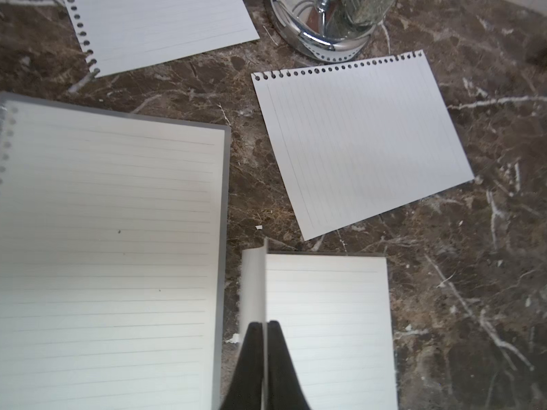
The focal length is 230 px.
- gripper aim correction toward the lined notebook at (131, 35) (centimetres; count right and up as positive): [-13.2, +12.6]
- TCP approach distance the lined notebook at (131, 35) (centimetres): 21.7
- hand lateral shift for the lined page at (327, 294) (centimetres; positive means right): +6.3
- fingertips to the lined page at (327, 294) along approach axis (centimetres): 9.8
